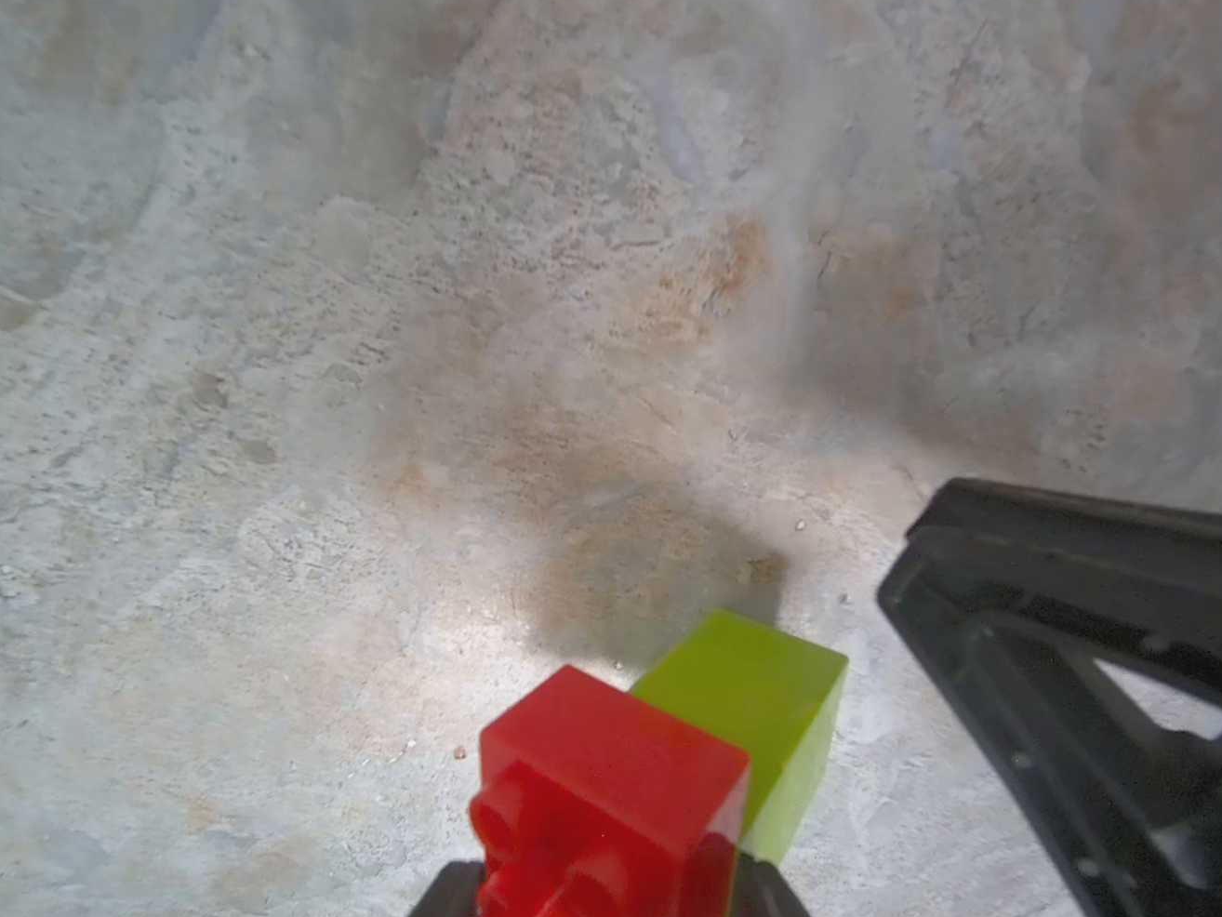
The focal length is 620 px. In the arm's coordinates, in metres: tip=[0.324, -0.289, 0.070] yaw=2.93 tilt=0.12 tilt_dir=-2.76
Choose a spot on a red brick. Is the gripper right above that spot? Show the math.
Red brick: pixel (617, 775)
Going straight down, the gripper lands at: (615, 884)
Gap right in the picture ≈ 0.000 m
Gap up in the picture ≈ 0.025 m
Picture right, in the arm's axes = (cos(yaw), sin(yaw)) = (cos(2.93), sin(2.93)) = (-0.978, 0.210)
Picture up, in the arm's axes = (-sin(yaw), cos(yaw)) = (-0.210, -0.978)
Move = gap right × picture right + gap up × picture up = 0.000 × (-0.978, 0.210) + 0.025 × (-0.210, -0.978) = (-0.005, -0.024) m
New position = tip + move = (0.324, -0.289) + (-0.005, -0.024) = (0.319, -0.313) m
Length of the move = √((-0.005)² + (-0.024)²) = 0.025 m
Lined up (within 0.02 m)? 0.025 ≥ 0.02, so no
